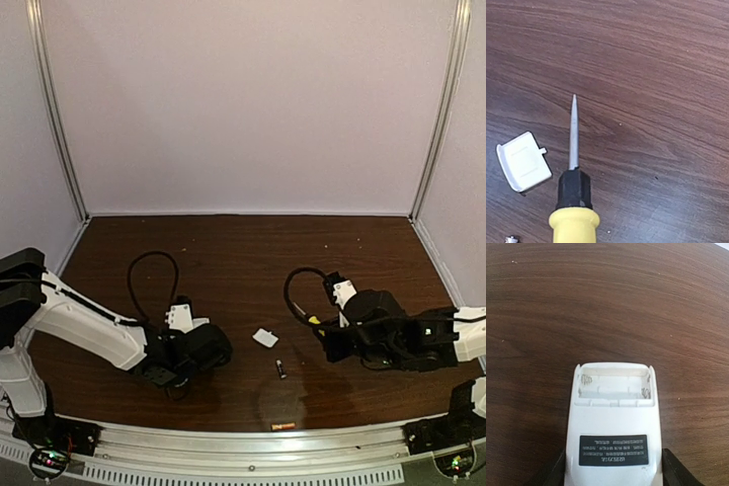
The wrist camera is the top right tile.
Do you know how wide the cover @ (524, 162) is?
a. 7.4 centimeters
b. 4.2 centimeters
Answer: b
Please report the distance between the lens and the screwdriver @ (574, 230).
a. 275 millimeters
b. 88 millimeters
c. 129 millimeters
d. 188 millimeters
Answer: b
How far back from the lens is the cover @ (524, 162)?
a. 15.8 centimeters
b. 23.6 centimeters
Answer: b
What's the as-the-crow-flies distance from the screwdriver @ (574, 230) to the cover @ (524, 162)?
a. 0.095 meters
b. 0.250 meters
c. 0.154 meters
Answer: c
